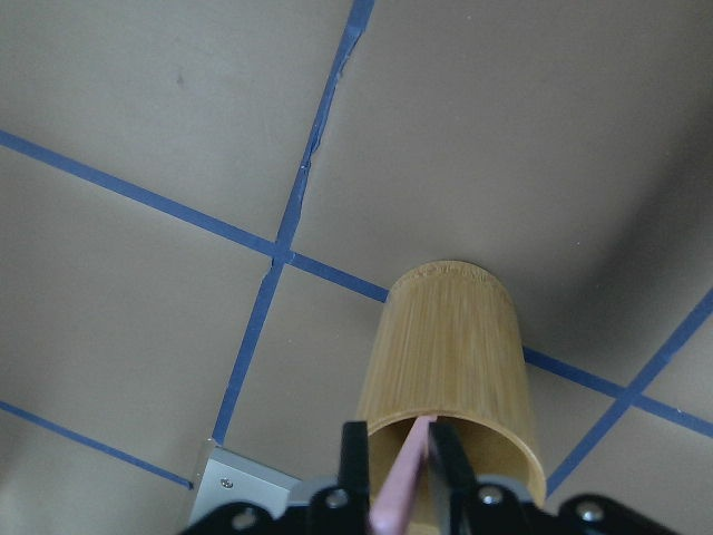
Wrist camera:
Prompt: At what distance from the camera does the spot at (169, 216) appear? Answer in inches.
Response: Roughly 12.7 inches.

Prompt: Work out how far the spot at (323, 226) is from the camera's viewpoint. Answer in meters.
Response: 0.308 meters.

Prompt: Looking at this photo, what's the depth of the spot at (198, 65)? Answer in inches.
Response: That's 10.9 inches.

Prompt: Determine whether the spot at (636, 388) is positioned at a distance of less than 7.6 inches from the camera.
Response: no

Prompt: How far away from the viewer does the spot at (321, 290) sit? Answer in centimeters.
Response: The spot at (321, 290) sits about 32.8 centimeters away.

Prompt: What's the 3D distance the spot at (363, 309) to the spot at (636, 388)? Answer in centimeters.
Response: It's about 17.6 centimeters.

